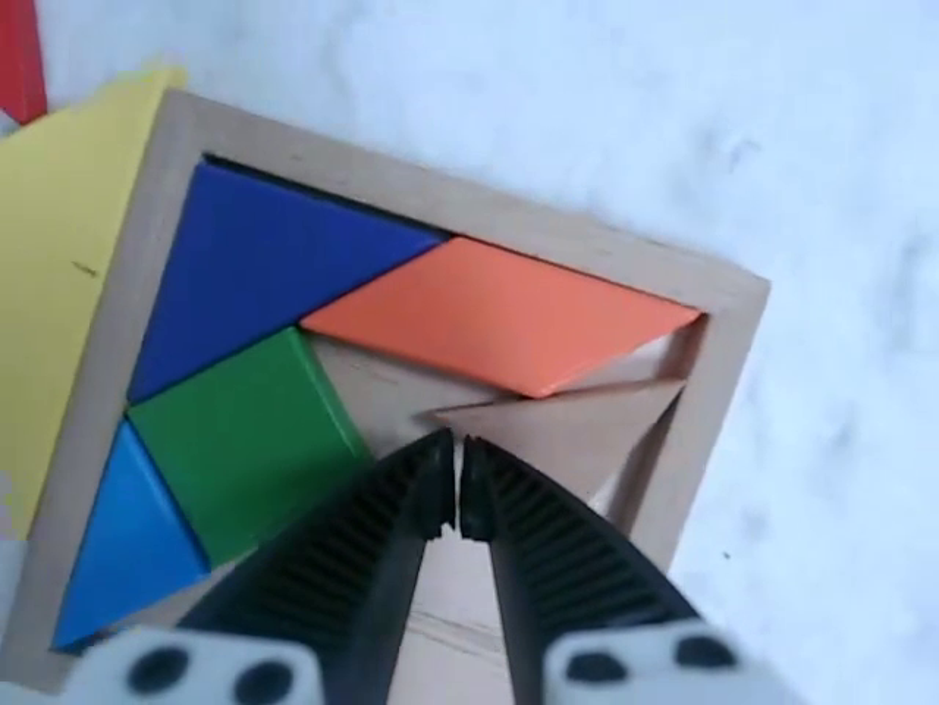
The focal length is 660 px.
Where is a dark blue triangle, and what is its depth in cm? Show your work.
Pixel: (269, 250)
Edges: (206, 163), (289, 324)
Size in pixels = sqrt((289 - 206)^2 + (324 - 163)^2) = 181 px
Physical size ≈ 3.4 cm
Depth = focal length * physical size / size in pixels = 660 * 3.4 / 181 = 12.4 cm
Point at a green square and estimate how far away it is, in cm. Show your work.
Pixel: (253, 439)
Edges: (170, 490), (336, 397)
Size in pixels = sqrt((336 - 170)^2 + (490 - 397)^2) = 190 px
Physical size ≈ 3.7 cm
Depth = focal length * physical size / size in pixels = 660 * 3.7 / 190 = 12.9 cm
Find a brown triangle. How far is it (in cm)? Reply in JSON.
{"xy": [578, 436], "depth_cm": 13.3}
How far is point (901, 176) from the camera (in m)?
0.138
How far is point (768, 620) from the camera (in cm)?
14.1
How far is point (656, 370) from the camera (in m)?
0.137
